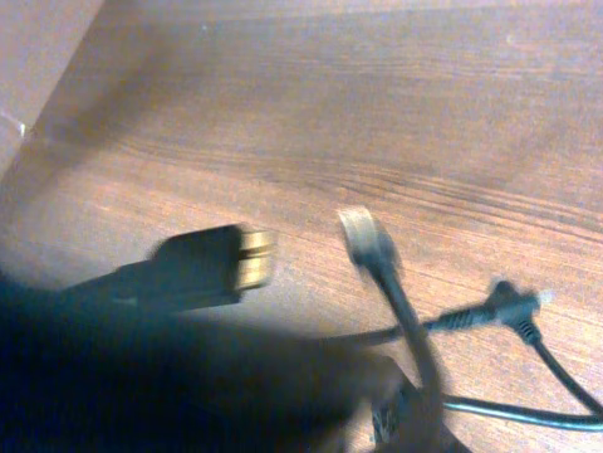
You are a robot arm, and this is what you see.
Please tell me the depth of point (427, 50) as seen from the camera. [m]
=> Looks like 0.495 m.
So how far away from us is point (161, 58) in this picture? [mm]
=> It's about 767 mm away.
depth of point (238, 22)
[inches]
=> Close to 27.5 in.
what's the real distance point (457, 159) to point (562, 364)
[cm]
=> About 22.1 cm, straight-line.
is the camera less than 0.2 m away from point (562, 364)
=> no
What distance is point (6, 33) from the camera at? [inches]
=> Roughly 32.9 in from the viewpoint.
